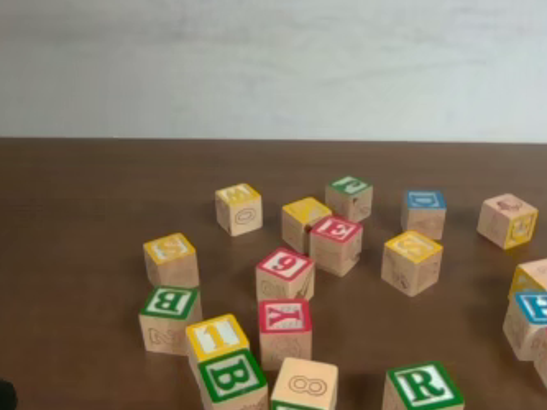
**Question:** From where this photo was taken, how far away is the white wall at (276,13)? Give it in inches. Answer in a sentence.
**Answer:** The depth is 22 inches.

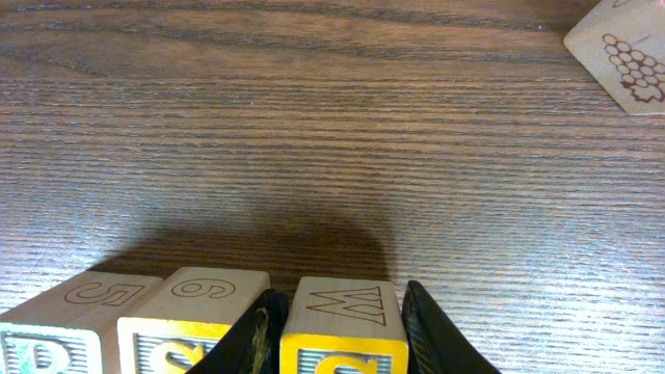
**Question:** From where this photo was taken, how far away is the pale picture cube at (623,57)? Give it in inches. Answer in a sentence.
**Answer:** The depth is 3 inches.

